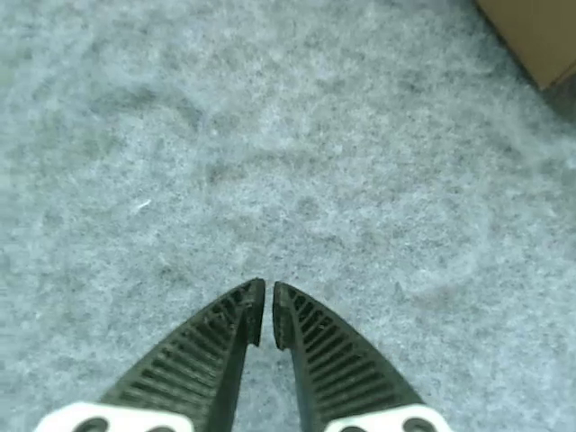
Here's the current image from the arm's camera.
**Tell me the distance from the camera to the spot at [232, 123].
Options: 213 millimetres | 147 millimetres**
147 millimetres

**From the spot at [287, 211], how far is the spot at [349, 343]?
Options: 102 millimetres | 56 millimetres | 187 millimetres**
56 millimetres

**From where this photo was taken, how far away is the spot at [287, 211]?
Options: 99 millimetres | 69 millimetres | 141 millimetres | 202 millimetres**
141 millimetres

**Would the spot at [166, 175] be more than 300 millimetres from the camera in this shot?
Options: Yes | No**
No

